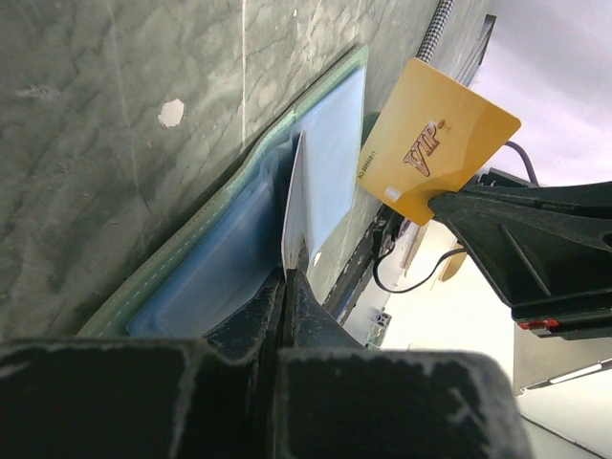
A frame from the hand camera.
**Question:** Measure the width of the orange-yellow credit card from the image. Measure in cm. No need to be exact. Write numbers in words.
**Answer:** Five centimetres

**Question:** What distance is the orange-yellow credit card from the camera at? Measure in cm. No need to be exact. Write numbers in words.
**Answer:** Seventeen centimetres

